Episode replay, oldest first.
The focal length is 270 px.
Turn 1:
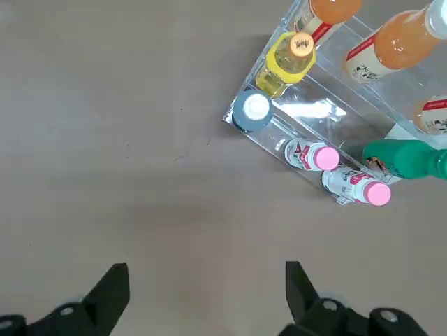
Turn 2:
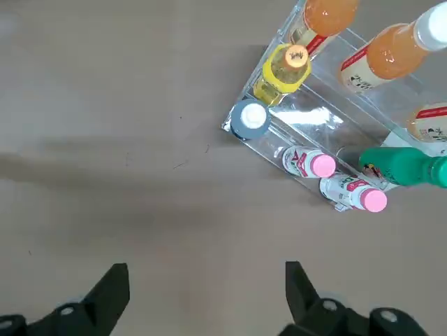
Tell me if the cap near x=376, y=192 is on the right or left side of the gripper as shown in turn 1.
right
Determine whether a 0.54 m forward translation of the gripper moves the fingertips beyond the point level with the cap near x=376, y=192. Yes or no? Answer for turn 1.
yes
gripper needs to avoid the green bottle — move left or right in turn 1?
left
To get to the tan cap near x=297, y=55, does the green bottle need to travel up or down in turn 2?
up
